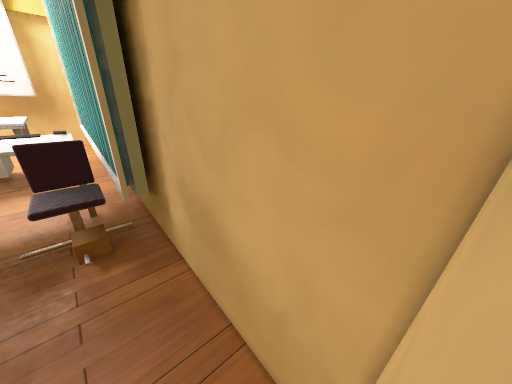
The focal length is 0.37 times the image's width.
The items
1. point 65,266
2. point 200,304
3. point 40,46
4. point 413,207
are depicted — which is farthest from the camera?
point 40,46

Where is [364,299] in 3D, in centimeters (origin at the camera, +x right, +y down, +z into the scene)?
(27.7, 27.4, 53.0)

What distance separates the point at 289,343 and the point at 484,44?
1.01 m

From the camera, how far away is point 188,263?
1.68 metres

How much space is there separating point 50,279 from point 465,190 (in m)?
2.24

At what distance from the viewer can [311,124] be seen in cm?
52.0

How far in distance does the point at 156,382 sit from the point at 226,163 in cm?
110.9

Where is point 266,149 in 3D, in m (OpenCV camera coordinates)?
(0.034, -0.136, 0.665)

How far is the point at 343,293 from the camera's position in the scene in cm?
57.6

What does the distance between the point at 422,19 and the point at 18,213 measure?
11.101 ft

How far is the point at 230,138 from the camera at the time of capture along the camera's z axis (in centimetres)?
80.1

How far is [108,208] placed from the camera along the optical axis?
2.38m

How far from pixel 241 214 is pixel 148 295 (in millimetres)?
1058

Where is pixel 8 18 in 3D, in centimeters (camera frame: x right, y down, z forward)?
(-442.3, -310.0, 371.2)

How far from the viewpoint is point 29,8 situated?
373.6 cm

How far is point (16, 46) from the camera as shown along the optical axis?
3709 mm

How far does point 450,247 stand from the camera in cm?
37.0

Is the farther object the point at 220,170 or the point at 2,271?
the point at 2,271

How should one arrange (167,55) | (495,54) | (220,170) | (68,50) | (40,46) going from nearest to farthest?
(495,54)
(220,170)
(167,55)
(68,50)
(40,46)

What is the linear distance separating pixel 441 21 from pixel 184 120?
100.4 cm

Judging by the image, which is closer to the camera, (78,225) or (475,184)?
(475,184)

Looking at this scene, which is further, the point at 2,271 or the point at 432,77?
the point at 2,271

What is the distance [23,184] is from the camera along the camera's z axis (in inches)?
110.38
